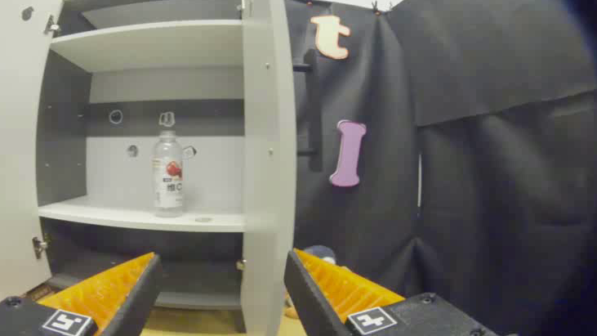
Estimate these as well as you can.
### Estimate, in the real 3D scene, the distance from pixel (416, 176) to pixel (158, 245). Answer in a sentence.
The segment joining pixel (416, 176) and pixel (158, 245) has a length of 111.7 cm.

### What depth does the camera see pixel (193, 274) at? Answer in a sentence.
In camera coordinates, pixel (193, 274) has a depth of 65.2 cm.

### how far away is pixel (195, 144) from the camera in this shot
Answer in a sentence.
The range from the camera to pixel (195, 144) is 69.4 cm.

